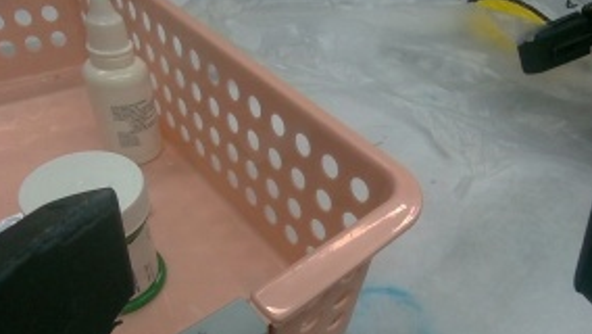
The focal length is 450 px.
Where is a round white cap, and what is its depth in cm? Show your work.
Position in the image: (84, 172)
Endpoints: (29, 173), (149, 200)
Span in the image = √((149 - 29)² + (200 - 173)²) = 123 px
Real span ≈ 4.3 cm
Depth = focal length × real span / span in the image = 450 × 4.3 / 123 = 15.7 cm
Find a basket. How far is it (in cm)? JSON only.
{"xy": [284, 199], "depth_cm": 19.3}
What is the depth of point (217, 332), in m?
0.10
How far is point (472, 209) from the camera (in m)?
0.26
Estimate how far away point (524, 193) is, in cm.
27.3
